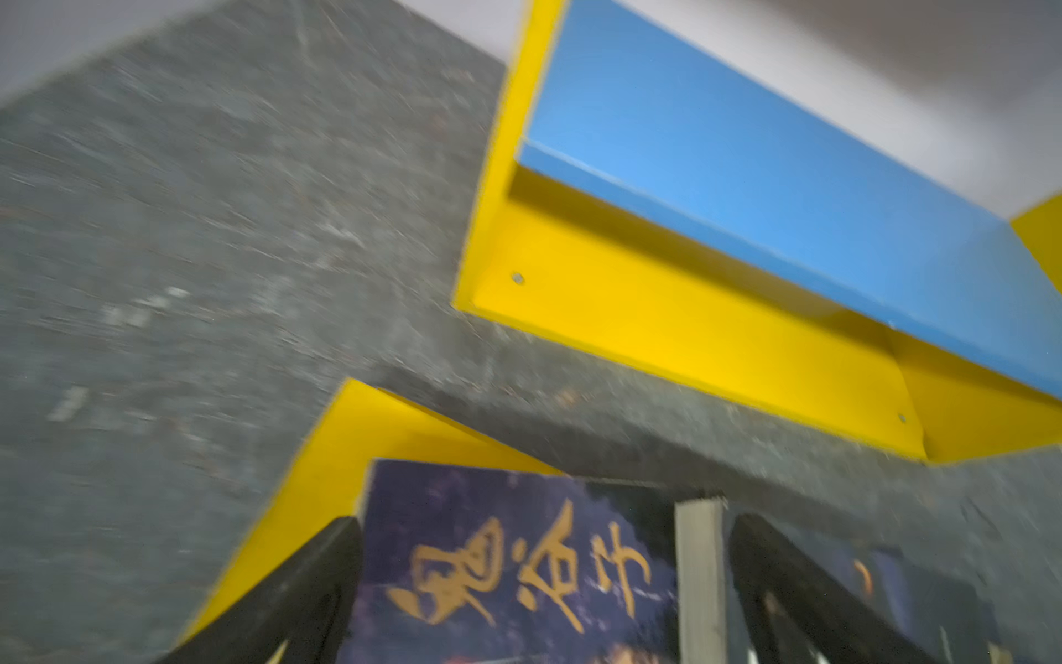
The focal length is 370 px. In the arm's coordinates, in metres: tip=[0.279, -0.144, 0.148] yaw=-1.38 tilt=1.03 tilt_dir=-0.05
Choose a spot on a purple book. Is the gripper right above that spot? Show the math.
Purple book: pixel (518, 575)
Going straight down, the gripper lands at: (468, 549)
Offset right in the image ≈ 0.024 m
Offset up in the image ≈ -0.010 m
Image right, in the arm's axes = (cos(yaw), sin(yaw)) = (cos(-1.38), sin(-1.38)) = (0.190, -0.982)
Image up, in the arm's axes = (-sin(yaw), cos(yaw)) = (0.982, 0.190)
Move = offset right * image right + offset up * image up = 0.024 * (0.190, -0.982) + (-0.010) * (0.982, 0.190) = (-0.005, -0.025) m
Target = tip + move = (0.279, -0.144) + (-0.005, -0.025) = (0.274, -0.169) m
Distance to move = sqrt((-0.005)^2 + (-0.025)^2) = 0.025 m
Lined up (within 0.02 m)? 0.025 >= 0.02, so no
